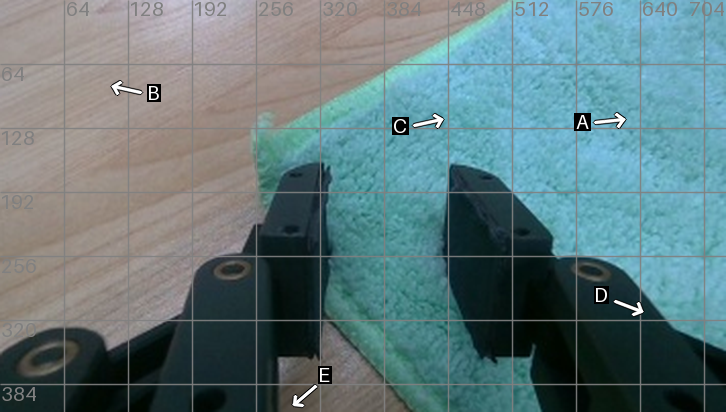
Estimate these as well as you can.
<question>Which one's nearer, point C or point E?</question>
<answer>Point E.</answer>
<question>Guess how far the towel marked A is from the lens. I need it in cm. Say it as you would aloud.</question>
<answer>Twelve centimetres.</answer>
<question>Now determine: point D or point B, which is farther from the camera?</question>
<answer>Point B.</answer>
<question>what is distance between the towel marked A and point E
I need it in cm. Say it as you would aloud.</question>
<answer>Eleven centimetres.</answer>
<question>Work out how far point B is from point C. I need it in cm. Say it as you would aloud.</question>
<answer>Ten centimetres.</answer>
